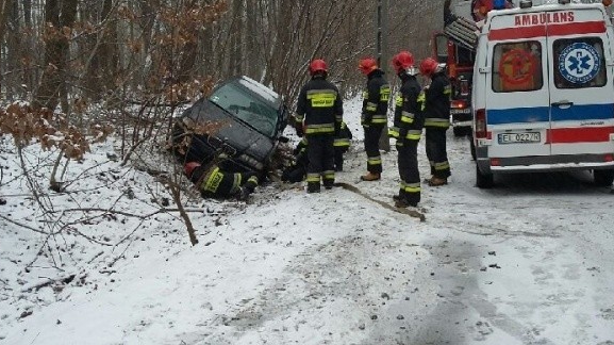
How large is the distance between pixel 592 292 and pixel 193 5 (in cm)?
640

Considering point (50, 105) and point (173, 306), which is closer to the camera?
point (173, 306)

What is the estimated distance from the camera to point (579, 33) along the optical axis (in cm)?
916

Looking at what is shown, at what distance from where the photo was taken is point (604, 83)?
9.08 meters

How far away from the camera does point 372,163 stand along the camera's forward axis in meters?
10.6

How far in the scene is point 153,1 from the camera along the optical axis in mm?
10359

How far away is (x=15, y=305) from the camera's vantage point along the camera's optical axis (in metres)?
7.07

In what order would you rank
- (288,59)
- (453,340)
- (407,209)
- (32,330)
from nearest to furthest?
(453,340), (32,330), (407,209), (288,59)

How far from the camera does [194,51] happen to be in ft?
38.0

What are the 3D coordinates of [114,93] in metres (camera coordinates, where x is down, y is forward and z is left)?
(-1.11, 10.21, 2.70)

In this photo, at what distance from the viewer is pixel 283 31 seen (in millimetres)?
15019

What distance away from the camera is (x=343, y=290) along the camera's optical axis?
569 centimetres

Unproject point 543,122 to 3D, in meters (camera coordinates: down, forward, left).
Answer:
(-0.64, 9.22, -3.08)

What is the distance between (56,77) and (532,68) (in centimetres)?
633

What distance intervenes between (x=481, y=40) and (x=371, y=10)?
9328mm

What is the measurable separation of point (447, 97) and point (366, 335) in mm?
6206

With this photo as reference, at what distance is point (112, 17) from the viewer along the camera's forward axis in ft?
32.2

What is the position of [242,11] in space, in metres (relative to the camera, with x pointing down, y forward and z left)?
(-4.24, 18.87, 1.70)

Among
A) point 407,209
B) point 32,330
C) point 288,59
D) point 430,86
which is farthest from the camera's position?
point 288,59

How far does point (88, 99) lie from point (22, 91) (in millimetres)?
1171

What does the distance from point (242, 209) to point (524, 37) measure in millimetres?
4384

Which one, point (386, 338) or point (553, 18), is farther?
point (553, 18)
